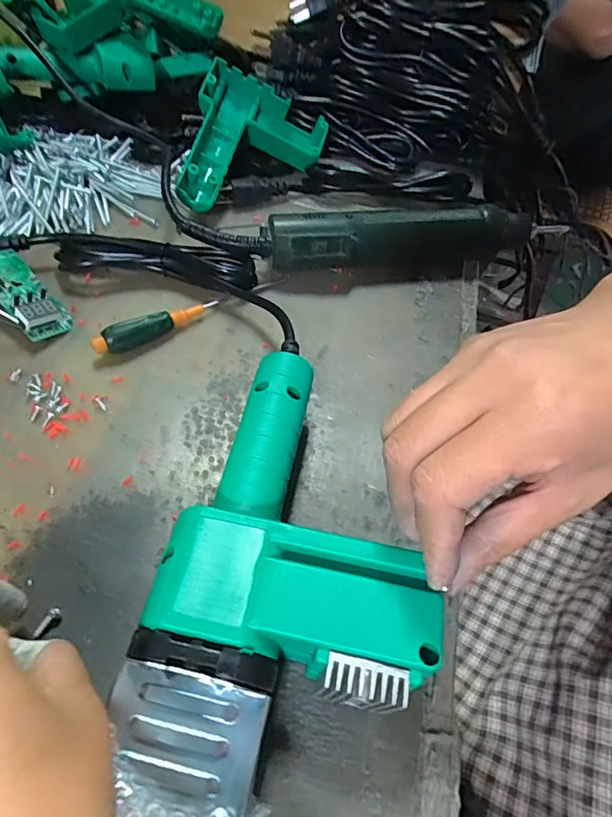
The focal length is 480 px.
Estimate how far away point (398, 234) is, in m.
0.370
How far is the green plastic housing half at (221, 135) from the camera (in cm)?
45.1
